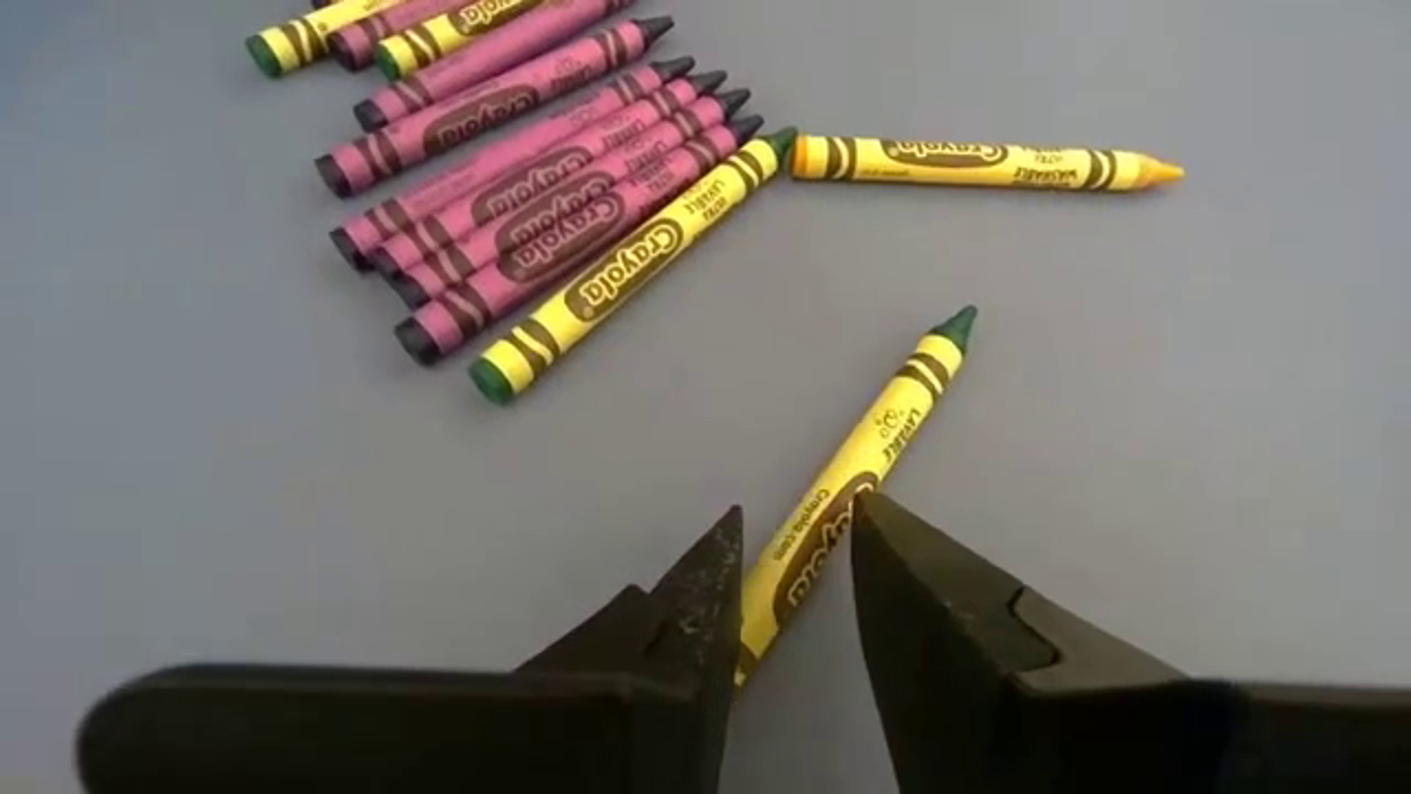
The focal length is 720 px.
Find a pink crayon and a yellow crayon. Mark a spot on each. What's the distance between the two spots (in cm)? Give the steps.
Pink crayon: pixel (481, 298), depth ≈ 12.7 cm
Yellow crayon: pixel (830, 157), depth ≈ 14.7 cm
Offset across the image ≈ 7.3 cm
Depth offset = 14.7 - 12.7 = 2.0 cm
Total distance = sqrt(offset across the image^2 + depth offset^2) = sqrt(7.3^2 + 2.0^2) = 7.6 cm
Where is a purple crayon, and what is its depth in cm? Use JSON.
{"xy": [369, 228], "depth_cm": 12.9}
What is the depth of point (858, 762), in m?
0.10
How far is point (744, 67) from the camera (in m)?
0.16
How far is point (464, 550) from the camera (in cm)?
11.0
